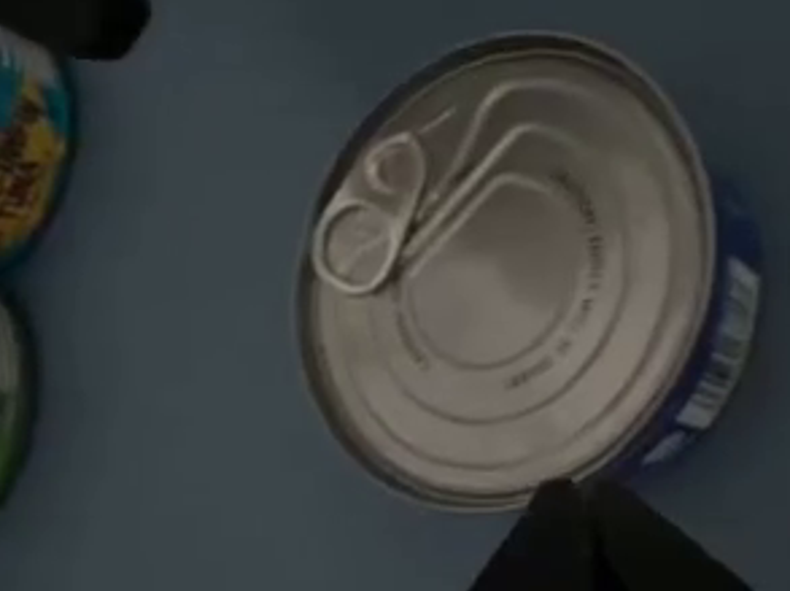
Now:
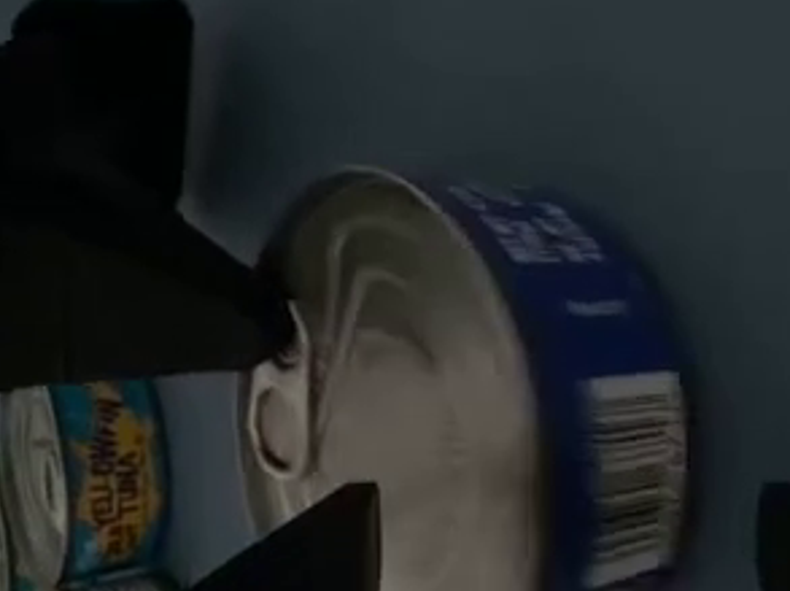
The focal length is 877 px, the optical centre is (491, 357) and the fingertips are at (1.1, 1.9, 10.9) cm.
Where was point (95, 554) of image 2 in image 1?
out of view
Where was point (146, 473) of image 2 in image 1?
[40, 189]
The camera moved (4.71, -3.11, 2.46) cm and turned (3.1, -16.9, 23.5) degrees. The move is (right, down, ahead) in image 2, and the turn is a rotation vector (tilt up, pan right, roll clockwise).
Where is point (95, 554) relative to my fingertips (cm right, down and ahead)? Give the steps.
Match in image 1: out of view, so can't triangulate
Depth by eye ≈ 28.0 cm
Right of the camera = (x - centre x) * depth / focal length = (95 - 491) * 28.0 / 877 = -12.6 cm
Down from the camera = (y - centre y) * depth / focal length = (554 - 357) * 28.0 / 877 = 6.3 cm
Offset = (right, down, depth) - fingertips = (-12.6, 6.3, 28.0) - (1.1, 1.9, 10.9) = (-13.7, 4.4, 17.1) cm
Between the fingers? no
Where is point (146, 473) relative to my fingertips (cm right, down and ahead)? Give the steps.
Match in image 1: (40, 189)
Lens distortion: small
With the camera's turn undone = (40, 189) rotated by (-3.1, 16.9, -23.5) degrees = (310, 375)
Parallax in x = 310 - 146 = 164 px
Pixels from centre = 310 - 491 = -181 px
Depth = (focal length * move right - pixels from centre * move ahead) / parallax = (877 * 4.71 - (-181) * 2.46) / 164 = (4130.67 - (-445.26)) / 164 = 4575.93 / 164 = 27.9 cm
Right of the camera = (x - centre x) * depth / focal length = (146 - 491) * 27.9 / 877 = -11.0 cm
Down from the camera = (y - centre y) * depth / focal length = (473 - 357) * 27.9 / 877 = 3.7 cm
Offset = (right, down, depth) - fingertips = (-11.0, 3.7, 27.9) - (1.1, 1.9, 10.9) = (-12.1, 1.8, 17.0) cm
Between the fingers? no
